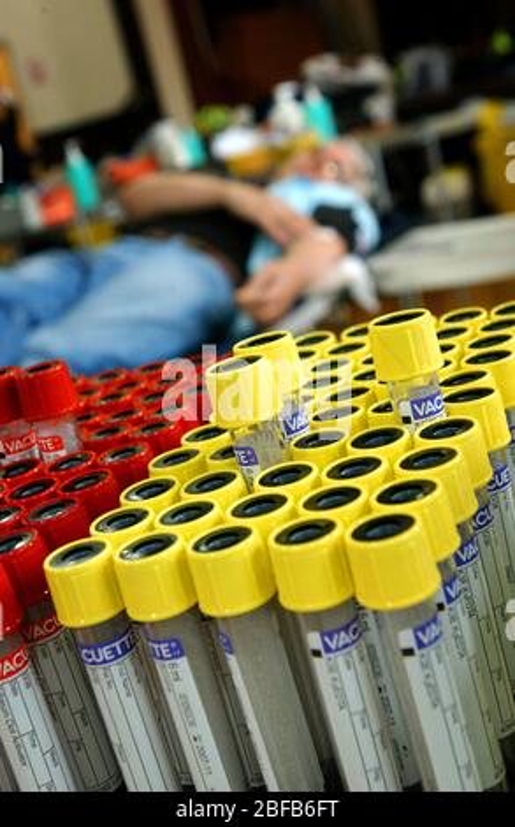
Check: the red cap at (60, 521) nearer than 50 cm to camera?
Yep

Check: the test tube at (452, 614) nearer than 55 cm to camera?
Yep

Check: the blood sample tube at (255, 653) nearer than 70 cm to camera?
Yep

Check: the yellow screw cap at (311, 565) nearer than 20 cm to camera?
Nope

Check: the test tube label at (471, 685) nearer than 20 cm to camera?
Nope

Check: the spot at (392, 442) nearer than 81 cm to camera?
Yep

